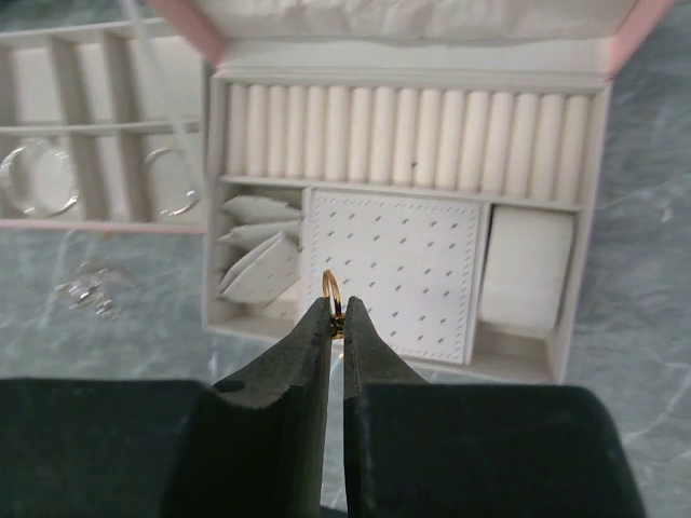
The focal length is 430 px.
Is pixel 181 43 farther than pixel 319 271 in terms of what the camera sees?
Yes

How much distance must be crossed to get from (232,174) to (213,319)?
0.323 ft

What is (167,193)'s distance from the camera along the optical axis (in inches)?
14.51

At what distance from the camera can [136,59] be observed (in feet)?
1.182

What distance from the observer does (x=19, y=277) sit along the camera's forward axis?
42.6 centimetres

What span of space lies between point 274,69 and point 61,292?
326 millimetres

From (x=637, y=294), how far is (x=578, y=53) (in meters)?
0.175

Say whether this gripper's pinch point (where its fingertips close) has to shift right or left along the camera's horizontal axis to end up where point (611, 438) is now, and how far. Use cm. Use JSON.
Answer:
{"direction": "right", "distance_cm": 2.5}

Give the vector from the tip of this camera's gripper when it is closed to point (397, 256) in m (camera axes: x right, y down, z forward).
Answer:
(0.032, -0.019, 0.106)

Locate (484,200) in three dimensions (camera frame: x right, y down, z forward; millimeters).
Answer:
(74, -32, 239)

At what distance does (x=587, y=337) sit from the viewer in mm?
307

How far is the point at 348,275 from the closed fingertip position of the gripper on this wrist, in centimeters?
11.3

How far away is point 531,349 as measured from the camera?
0.275 metres

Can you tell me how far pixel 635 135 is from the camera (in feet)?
0.933

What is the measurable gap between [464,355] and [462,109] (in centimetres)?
14.3

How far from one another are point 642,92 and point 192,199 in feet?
1.137

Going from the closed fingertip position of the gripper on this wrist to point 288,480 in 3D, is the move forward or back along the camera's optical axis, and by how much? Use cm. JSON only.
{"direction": "back", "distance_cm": 8.6}

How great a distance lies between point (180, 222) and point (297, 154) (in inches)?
6.06

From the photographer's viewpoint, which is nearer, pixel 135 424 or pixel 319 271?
pixel 135 424

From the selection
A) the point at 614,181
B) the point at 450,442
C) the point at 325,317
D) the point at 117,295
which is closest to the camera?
the point at 450,442

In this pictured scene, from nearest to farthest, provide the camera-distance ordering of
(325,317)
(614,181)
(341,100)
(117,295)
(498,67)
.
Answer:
(325,317) → (498,67) → (341,100) → (614,181) → (117,295)

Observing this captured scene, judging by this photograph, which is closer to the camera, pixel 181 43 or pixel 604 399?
pixel 604 399

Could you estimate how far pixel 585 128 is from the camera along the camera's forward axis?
0.756 feet

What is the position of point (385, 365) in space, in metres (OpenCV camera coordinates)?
(0.007, 0.022, 0.087)

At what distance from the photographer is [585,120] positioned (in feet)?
0.752

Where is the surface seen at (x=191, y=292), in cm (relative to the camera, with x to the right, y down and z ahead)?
(-14.5, 3.3, 38.0)

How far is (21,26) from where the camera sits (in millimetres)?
388
